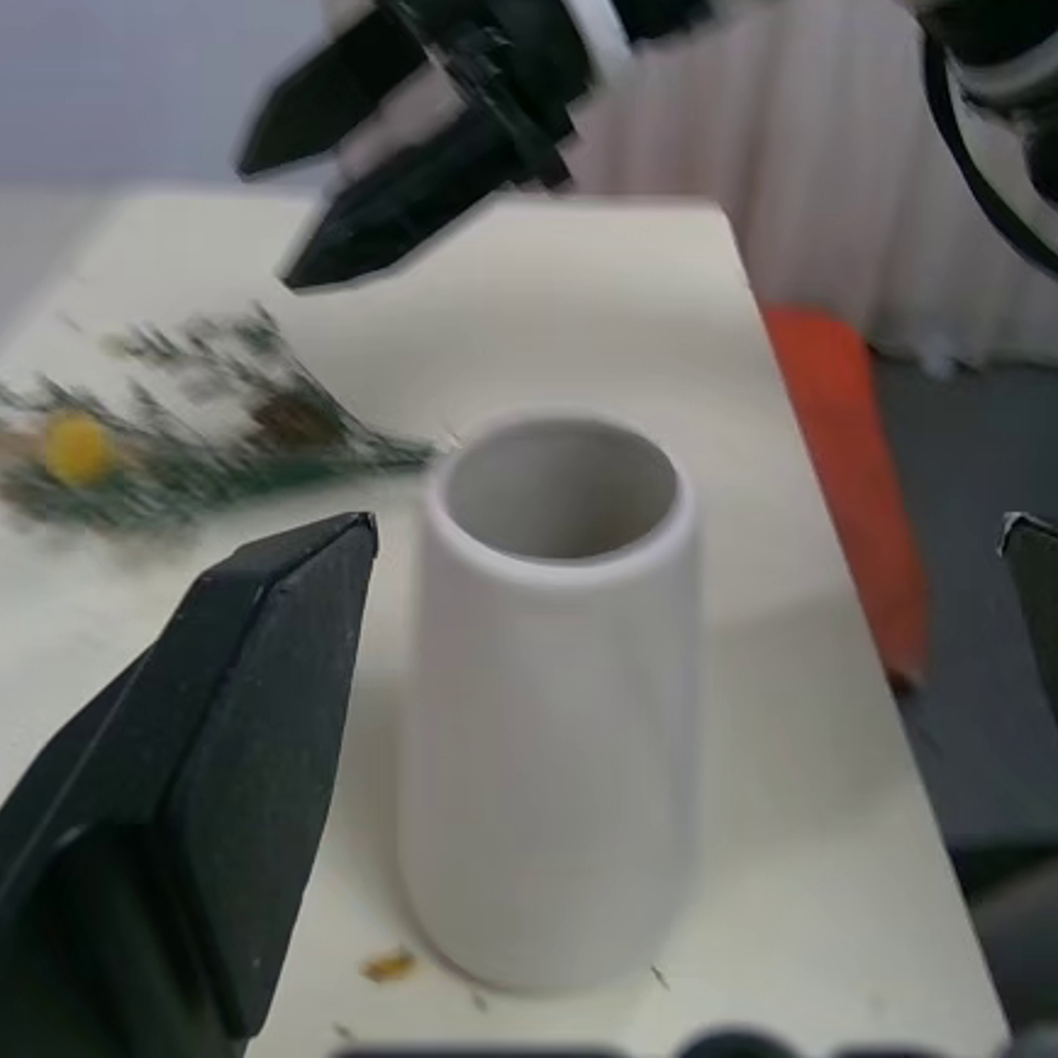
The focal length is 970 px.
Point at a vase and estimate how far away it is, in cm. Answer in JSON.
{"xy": [542, 691], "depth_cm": 18.5}
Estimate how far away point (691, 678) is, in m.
0.217
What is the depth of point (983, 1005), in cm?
23.8
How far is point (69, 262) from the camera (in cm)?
54.6
